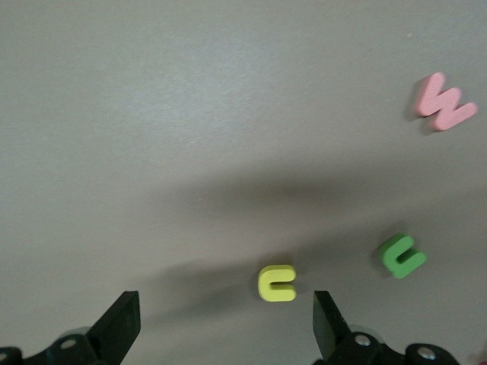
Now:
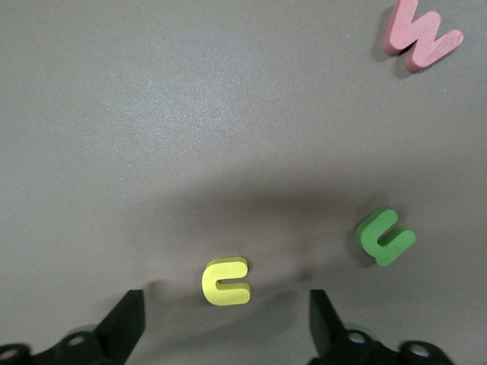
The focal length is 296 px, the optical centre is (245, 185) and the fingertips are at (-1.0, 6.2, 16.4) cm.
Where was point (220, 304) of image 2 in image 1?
[270, 300]
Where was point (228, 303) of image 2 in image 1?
[277, 300]
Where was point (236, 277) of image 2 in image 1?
[285, 280]
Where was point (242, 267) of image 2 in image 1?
[290, 273]
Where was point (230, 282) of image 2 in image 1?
[280, 284]
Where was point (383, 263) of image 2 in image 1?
[398, 276]
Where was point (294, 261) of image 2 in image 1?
[329, 270]
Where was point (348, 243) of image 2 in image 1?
[373, 259]
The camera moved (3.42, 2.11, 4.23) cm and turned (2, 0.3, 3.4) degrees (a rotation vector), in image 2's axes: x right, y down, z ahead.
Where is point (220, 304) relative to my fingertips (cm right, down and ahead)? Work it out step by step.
In image 1: (270, 300)
Lens distortion: small
Corrected for the turn = (270, 300) rotated by (-2, -0.3, -3.4) degrees = (276, 310)
Shift in x = 276 - 220 = 56 px
Pixels from centre = 276 - 245 = 31 px
Depth = (focal length × move right - pixels from centre × move ahead) / shift = (296 × 3.42 - 31 × 4.23) / 56 = (1012.32 - 131.13) / 56 = 881.19 / 56 = 15.7 cm
Right of the camera = (x - centre x) × depth / focal length = (220 - 245) × 15.7 / 296 = -1.3 cm
Down from the camera = (y - centre y) × depth / focal length = (304 - 185) × 15.7 / 296 = 6.3 cm
From the fingertips = (right, down, depth) - fingertips = (-1.3, 6.3, 15.7) - (-1.0, 6.2, 16.4) = (-0.3, 0.1, -0.7) cm
Is that point where the fingertips would close? yes
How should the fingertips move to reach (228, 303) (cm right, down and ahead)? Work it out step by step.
In image 1: (277, 300)
Lens distortion: small
Corrected for the turn = (277, 300) rotated by (-2, -0.3, -3.4) degrees = (283, 310)
Shift in x = 283 - 228 = 55 px
Pixels from centre = 283 - 245 = 38 px
Depth = (focal length × move right - pixels from centre × move ahead) / shift = (296 × 3.42 - 38 × 4.23) / 55 = (1012.32 - 160.74) / 55 = 851.58 / 55 = 15.5 cm
Right of the camera = (x - centre x) × depth / focal length = (228 - 245) × 15.5 / 296 = -0.9 cm
Down from the camera = (y - centre y) × depth / focal length = (303 - 185) × 15.5 / 296 = 6.2 cm
From the fingertips = (right, down, depth) - fingertips = (-0.9, 6.2, 15.5) - (-1.0, 6.2, 16.4) = (0.1, 0.0, -0.9) cm
Is that point where the fingertips would close? yes
